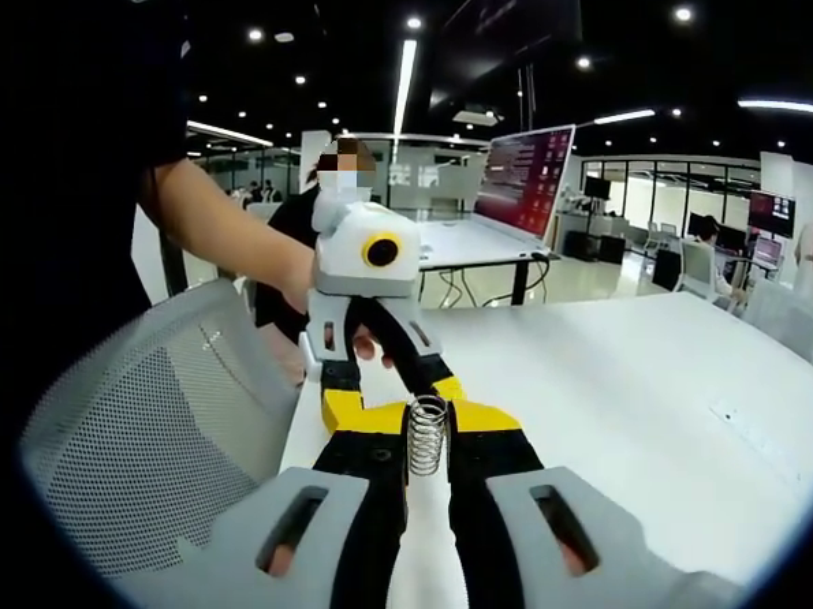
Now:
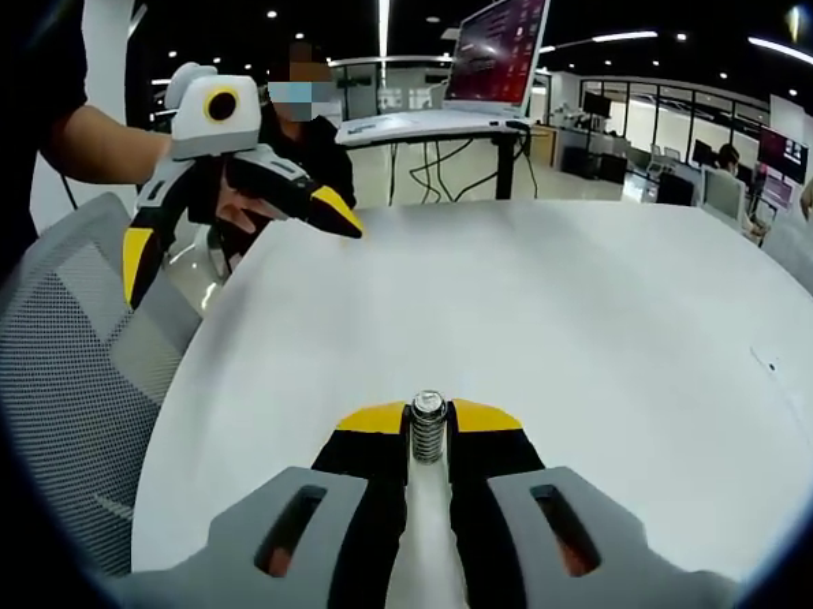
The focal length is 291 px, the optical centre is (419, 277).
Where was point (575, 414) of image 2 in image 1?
[576, 452]
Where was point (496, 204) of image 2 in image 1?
[514, 310]
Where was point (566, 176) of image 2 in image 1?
[567, 260]
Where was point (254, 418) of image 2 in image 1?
hidden
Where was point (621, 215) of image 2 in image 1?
[616, 310]
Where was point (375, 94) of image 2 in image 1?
[386, 170]
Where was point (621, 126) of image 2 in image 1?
[619, 205]
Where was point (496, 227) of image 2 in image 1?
[517, 331]
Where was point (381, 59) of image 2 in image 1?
[395, 136]
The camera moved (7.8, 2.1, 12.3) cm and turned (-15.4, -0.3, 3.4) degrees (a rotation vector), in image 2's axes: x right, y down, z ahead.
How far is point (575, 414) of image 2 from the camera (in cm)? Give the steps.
In image 1: (576, 452)
Lens distortion: too large to triangulate
Depth ~ 15.0 cm
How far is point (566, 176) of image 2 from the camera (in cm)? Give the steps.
In image 1: (567, 260)
Lens distortion: too large to triangulate
Depth ~ 419.5 cm
